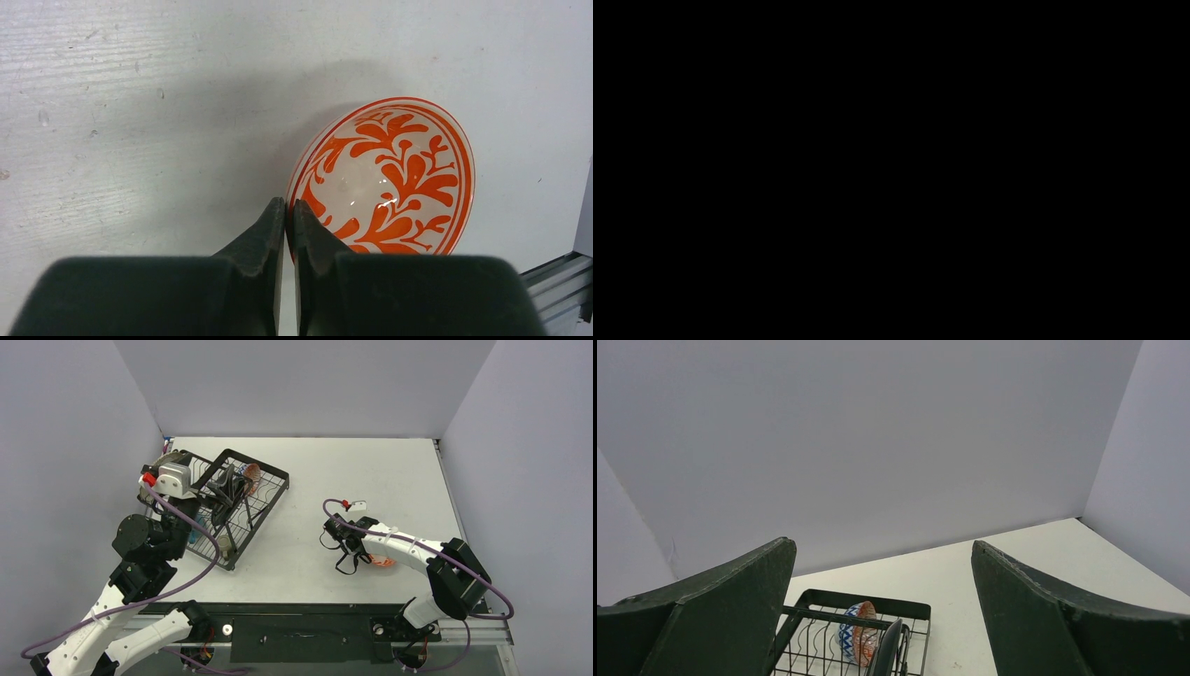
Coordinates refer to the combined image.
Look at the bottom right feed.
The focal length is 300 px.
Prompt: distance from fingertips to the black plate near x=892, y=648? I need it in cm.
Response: 15.4 centimeters.

